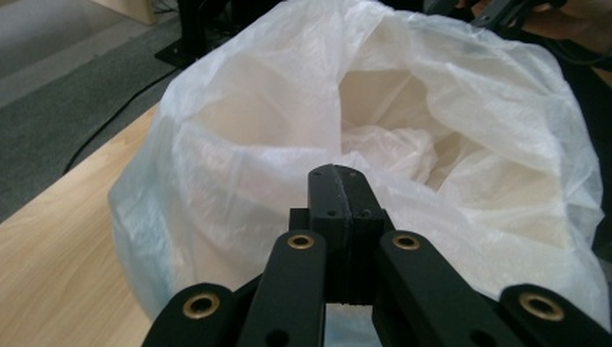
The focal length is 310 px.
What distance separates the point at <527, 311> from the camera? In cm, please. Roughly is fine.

6 centimetres

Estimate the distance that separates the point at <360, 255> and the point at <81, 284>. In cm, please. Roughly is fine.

41 centimetres

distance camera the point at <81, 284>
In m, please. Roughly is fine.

0.36 metres

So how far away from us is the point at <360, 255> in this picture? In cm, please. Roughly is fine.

8 centimetres

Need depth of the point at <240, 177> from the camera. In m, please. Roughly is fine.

0.13 metres

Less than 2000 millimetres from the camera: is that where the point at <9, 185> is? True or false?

true

